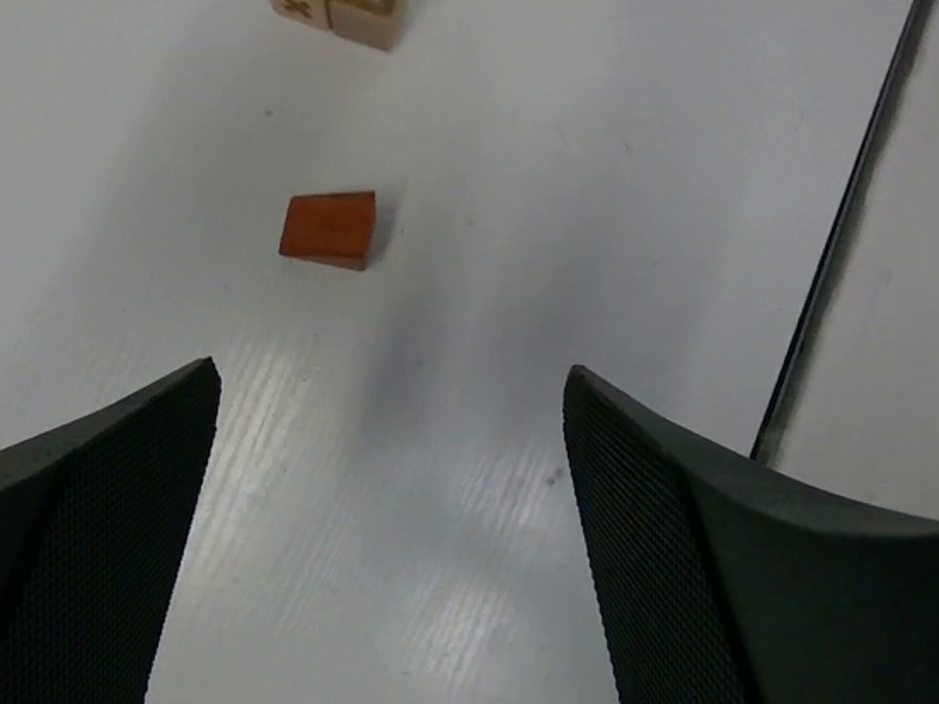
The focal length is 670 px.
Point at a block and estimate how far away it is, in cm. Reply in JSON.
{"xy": [326, 227], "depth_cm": 29.2}
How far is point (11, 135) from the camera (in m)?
0.318
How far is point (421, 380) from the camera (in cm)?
31.1
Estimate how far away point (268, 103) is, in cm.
32.1
